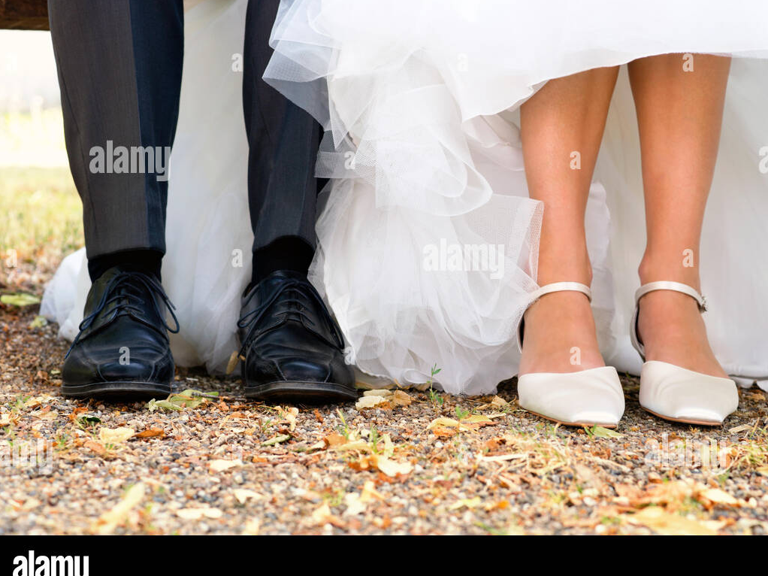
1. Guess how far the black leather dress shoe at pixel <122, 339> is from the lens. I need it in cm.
105.8 centimetres.
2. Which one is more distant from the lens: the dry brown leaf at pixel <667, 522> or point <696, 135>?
Point <696, 135>.
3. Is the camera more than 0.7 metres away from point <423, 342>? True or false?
True.
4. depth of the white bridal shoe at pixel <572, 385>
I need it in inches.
40.2 inches.
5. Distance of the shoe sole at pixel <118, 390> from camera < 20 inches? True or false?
False.
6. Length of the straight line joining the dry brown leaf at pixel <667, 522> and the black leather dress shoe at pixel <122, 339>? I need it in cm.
54.5 centimetres.
